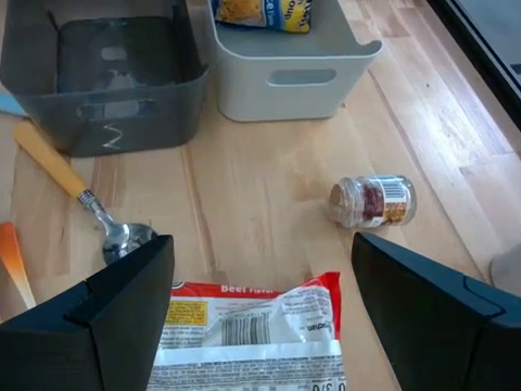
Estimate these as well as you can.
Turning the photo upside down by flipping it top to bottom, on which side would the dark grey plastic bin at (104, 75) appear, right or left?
left
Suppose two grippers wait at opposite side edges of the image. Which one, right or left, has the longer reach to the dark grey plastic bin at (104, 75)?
right
